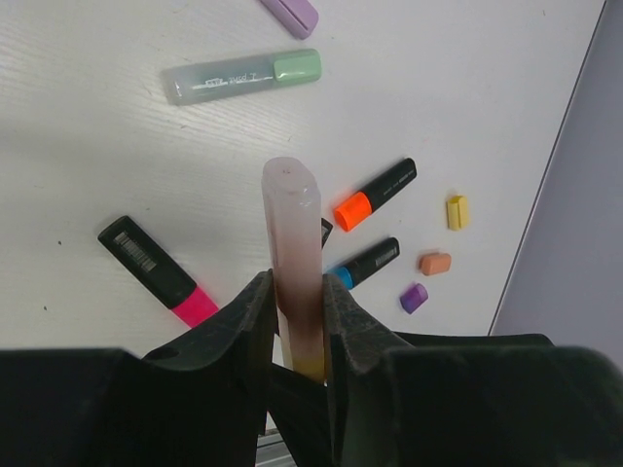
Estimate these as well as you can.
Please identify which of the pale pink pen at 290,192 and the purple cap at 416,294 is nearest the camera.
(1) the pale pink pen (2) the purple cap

1

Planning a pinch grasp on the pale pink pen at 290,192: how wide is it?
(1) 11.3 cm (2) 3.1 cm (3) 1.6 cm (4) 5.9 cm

3

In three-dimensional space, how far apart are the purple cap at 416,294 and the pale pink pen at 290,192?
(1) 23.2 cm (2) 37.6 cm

2

